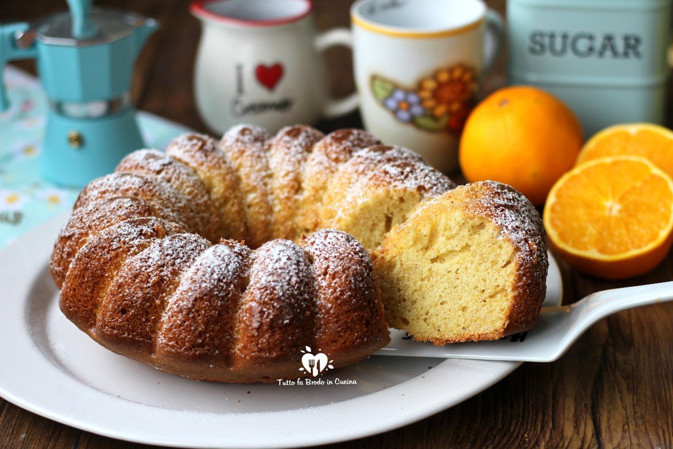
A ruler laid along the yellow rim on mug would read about 3.3 inches.
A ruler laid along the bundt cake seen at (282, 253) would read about 9.4 inches.
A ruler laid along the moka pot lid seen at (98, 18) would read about 3.4 inches.
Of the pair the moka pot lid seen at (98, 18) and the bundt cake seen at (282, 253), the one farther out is the moka pot lid.
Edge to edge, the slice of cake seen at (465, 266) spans 3.3 inches.
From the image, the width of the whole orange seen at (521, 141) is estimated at 2.9 inches.
